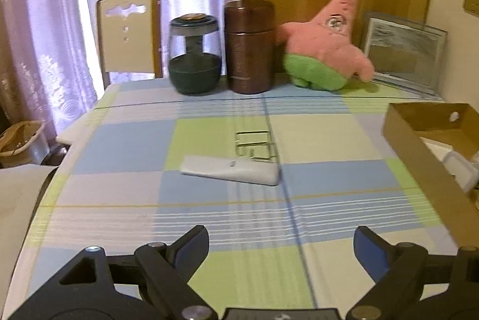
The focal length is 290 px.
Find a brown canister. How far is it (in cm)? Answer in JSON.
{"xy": [250, 47], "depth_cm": 55.9}
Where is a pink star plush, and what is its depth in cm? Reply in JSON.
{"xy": [325, 43], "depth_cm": 56.0}
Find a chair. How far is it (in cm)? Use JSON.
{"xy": [129, 33], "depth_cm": 106.6}
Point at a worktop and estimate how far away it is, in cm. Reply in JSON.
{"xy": [220, 263], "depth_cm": 30.5}
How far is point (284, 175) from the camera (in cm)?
42.3
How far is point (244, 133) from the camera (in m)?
0.502
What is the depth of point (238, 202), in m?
0.378
